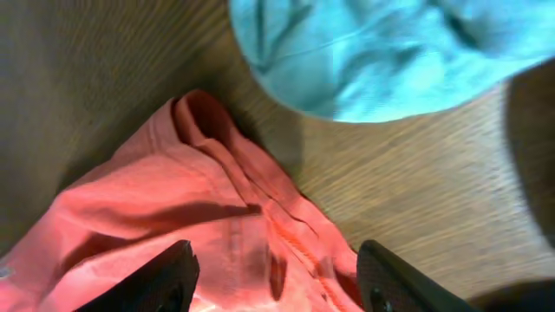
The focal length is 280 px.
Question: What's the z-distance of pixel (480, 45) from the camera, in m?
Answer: 0.076 m, roughly.

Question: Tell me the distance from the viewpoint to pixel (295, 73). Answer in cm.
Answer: Approximately 9.8 cm.

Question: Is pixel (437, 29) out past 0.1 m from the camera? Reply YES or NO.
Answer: NO

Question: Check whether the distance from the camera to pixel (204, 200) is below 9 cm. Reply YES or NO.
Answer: NO

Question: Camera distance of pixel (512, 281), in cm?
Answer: About 13.4 cm.

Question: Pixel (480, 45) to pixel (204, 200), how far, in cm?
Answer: It's about 13.8 cm.

